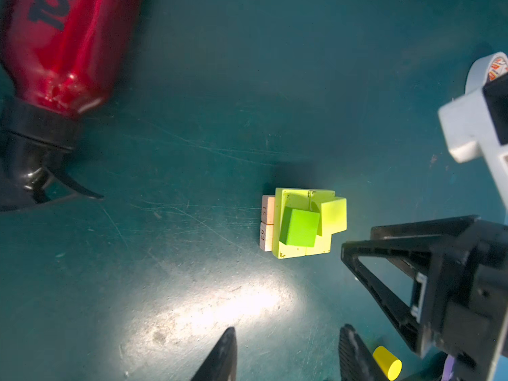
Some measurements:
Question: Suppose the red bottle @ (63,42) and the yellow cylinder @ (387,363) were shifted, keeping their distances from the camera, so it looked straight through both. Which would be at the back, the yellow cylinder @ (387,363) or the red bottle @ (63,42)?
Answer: The yellow cylinder.

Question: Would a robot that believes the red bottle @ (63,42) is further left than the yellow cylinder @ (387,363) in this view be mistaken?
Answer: No.

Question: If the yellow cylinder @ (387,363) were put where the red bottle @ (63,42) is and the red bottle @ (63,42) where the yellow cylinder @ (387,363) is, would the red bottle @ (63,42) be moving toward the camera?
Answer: No.

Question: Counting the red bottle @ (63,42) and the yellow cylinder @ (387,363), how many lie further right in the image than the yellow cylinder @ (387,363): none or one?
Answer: None.

